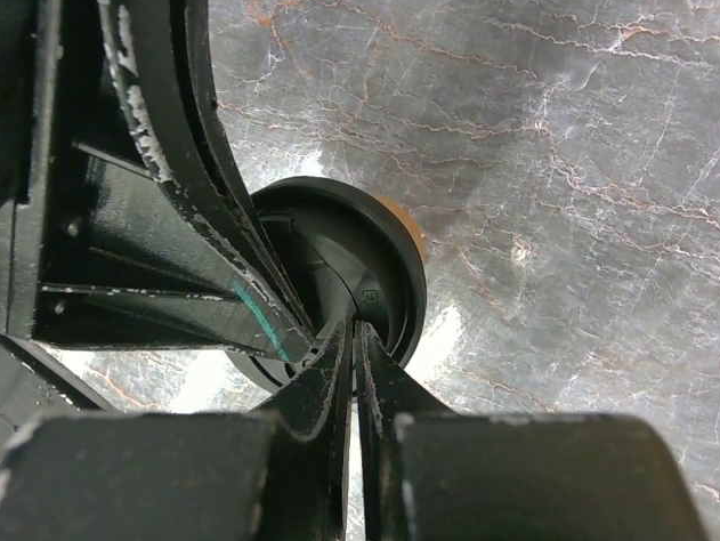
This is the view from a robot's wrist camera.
Q1. Taking depth into account, what's the distance between point (x=50, y=90) and point (x=612, y=374)?
A1. 26 centimetres.

Q2. which is nearer, point (x=531, y=63) or point (x=241, y=323)
A2. Point (x=241, y=323).

Q3. What is the distance between the camera and point (x=612, y=374)?
A3. 23 centimetres.

Q4. Please report the distance between the lens and point (x=50, y=90).
A4. 7 centimetres.

